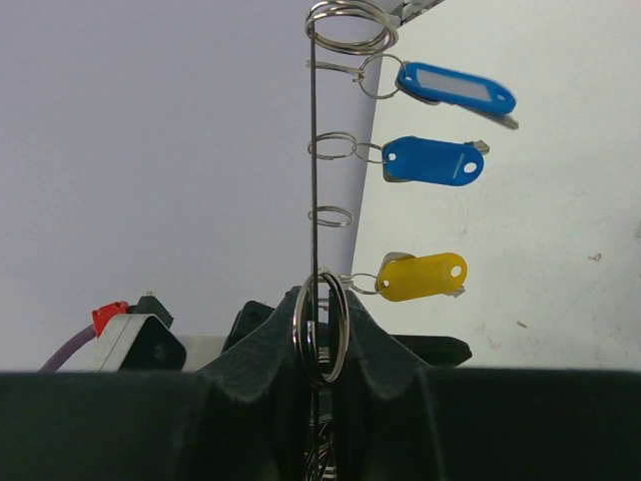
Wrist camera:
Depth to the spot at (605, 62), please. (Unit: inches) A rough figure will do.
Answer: It's about 13 inches away.
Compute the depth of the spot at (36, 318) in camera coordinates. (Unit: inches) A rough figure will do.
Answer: Around 25 inches.
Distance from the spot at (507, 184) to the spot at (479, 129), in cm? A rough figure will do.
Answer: About 8 centimetres.
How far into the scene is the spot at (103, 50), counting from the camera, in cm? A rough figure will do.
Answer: Maybe 61 centimetres.
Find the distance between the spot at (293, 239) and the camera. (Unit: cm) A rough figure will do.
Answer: It's about 74 centimetres away.
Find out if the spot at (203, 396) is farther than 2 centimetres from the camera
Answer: Yep.
